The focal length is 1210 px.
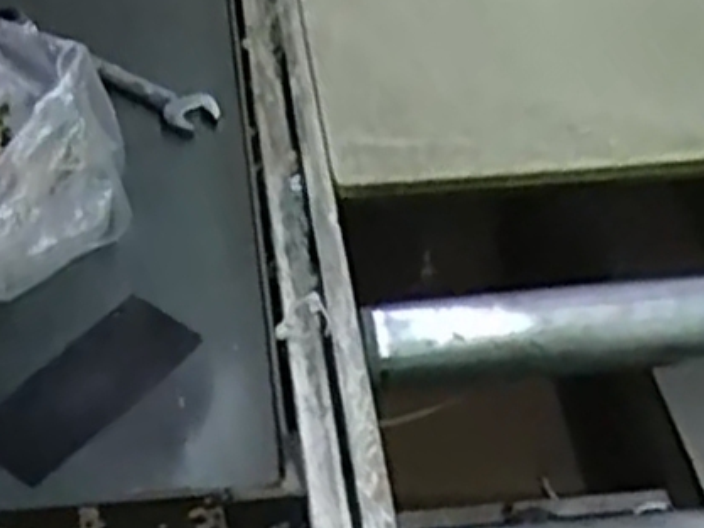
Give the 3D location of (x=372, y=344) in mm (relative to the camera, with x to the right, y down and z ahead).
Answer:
(10, 44, 666)

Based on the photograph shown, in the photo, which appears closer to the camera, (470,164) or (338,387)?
(338,387)

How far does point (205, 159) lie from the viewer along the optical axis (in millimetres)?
719

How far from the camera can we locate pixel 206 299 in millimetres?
639

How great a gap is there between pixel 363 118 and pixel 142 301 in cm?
19.6

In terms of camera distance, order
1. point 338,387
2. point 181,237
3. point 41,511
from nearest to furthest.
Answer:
point 41,511 → point 338,387 → point 181,237

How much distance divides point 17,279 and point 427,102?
280mm

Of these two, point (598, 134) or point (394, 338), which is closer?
point (394, 338)

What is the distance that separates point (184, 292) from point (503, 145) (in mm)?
219

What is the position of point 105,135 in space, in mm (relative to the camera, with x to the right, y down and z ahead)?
(-140, -73, 675)

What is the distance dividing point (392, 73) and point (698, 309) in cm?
23.4

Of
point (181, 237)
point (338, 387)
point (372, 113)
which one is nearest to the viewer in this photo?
point (338, 387)

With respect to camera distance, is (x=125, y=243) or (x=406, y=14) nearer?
(x=125, y=243)

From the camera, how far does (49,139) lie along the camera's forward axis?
0.584 metres

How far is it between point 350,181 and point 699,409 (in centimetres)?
30.5

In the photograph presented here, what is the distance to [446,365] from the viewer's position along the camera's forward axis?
2.226 feet

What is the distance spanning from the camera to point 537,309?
26.35 inches

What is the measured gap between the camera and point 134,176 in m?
0.696

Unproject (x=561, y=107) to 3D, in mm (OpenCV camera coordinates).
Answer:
(125, -95, 755)

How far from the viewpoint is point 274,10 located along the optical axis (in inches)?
33.16

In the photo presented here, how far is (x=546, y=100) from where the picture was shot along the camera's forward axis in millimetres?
756

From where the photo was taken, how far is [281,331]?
638 mm

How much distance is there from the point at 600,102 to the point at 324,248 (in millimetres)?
211
